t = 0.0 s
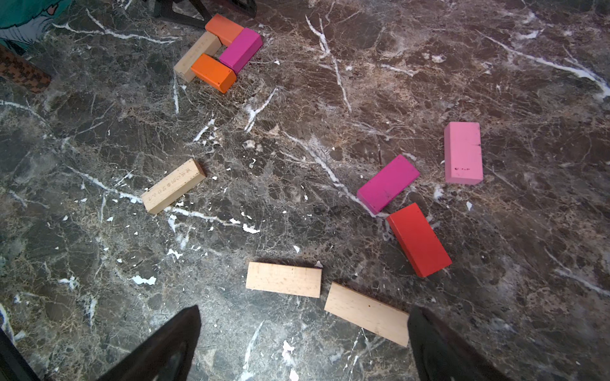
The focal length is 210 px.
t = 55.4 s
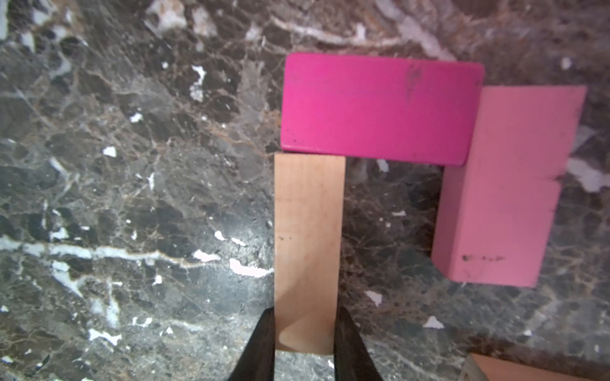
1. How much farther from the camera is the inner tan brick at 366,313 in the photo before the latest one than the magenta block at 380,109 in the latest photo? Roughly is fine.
126 millimetres.
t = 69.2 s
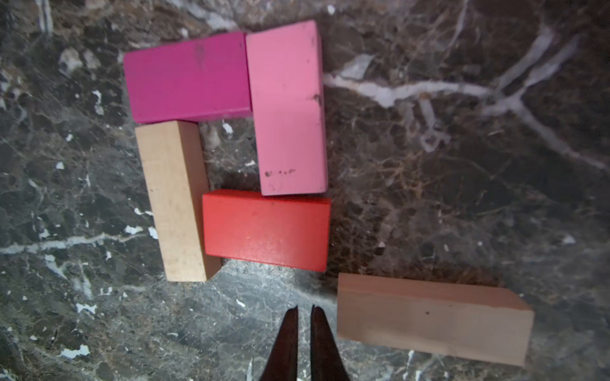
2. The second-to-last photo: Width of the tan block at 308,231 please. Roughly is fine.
About 24 millimetres.
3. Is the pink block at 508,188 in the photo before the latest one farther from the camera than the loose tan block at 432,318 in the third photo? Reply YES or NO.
NO.
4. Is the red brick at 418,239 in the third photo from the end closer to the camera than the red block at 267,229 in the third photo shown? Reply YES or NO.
NO.
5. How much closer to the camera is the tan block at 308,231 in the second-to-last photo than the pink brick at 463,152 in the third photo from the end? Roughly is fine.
143 millimetres.
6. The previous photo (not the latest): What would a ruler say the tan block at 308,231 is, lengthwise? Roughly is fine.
About 73 millimetres.
